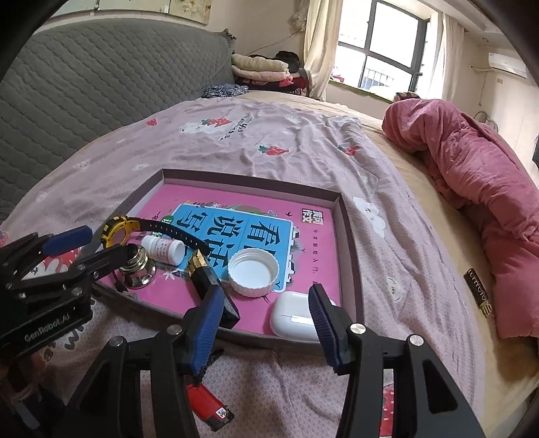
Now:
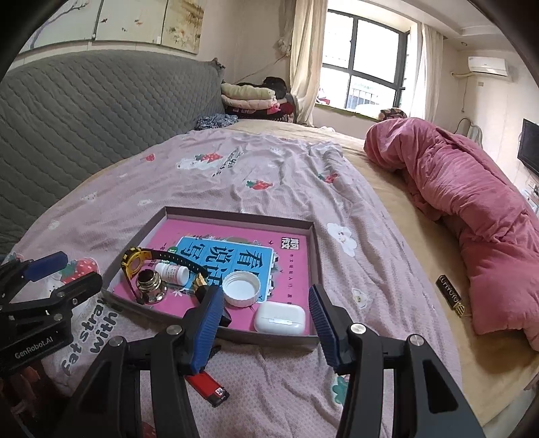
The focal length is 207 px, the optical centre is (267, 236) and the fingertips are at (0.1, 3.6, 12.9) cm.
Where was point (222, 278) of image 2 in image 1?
[227, 257]
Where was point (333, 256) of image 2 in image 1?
[363, 235]
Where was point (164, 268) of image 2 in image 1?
[153, 242]
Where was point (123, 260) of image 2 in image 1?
[103, 232]
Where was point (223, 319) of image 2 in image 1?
[227, 316]
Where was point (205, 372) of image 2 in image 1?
[204, 386]
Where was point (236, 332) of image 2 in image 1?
[245, 336]
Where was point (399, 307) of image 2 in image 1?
[434, 302]
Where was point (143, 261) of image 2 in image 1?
[129, 233]
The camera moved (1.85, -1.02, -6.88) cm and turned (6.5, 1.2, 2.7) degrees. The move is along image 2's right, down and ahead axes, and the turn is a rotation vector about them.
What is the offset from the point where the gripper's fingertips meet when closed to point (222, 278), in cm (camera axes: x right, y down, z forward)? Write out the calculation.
Same point in image 1: (227, 257)
Lens distortion: small
Without the rotation = (227, 257) rotated by (-6.5, -1.2, -2.7) degrees = (223, 283)
Disparity in y = 283 - 278 = 5 px, too small to triangulate
Depth: about 29.1 cm
Right of the camera: about -6.6 cm
Down from the camera: about 6.1 cm
From the fingertips = (right, down, depth) - fingertips = (-6.6, 6.1, 29.1) - (0.1, 3.6, 12.9) = (-6.7, 2.5, 16.2) cm
Is that point where the fingertips would close? no
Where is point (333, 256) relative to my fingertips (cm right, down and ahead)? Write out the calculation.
Same point in image 1: (363, 235)
Lens distortion: too large to triangulate
Depth: about 34.3 cm
Right of the camera: about 11.4 cm
Down from the camera: about 3.5 cm
From the fingertips = (right, down, depth) - fingertips = (11.4, 3.5, 34.3) - (0.1, 3.6, 12.9) = (11.3, -0.1, 21.4) cm
Is that point where the fingertips would close? no
